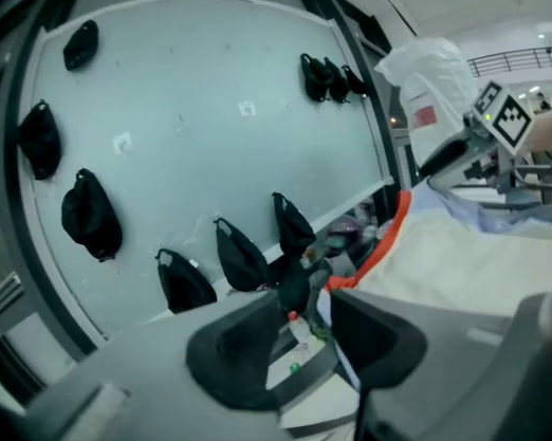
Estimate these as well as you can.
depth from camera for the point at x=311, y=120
611mm
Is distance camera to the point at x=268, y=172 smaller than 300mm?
No
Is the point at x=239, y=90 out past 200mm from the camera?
Yes
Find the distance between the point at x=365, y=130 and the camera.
792mm
